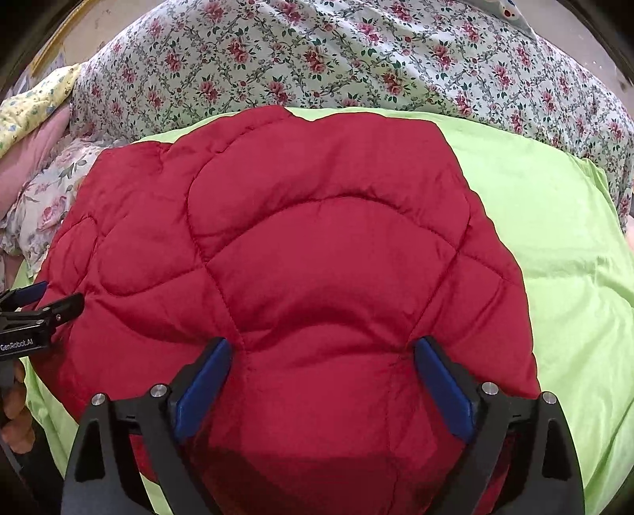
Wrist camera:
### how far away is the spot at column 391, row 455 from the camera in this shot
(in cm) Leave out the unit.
7.9

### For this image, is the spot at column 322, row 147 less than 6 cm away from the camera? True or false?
False.

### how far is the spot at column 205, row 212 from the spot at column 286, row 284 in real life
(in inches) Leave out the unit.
2.4

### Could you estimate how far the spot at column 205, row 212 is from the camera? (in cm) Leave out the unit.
11.5

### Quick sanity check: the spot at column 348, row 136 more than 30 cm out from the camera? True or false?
False.

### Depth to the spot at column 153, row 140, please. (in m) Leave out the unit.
0.397

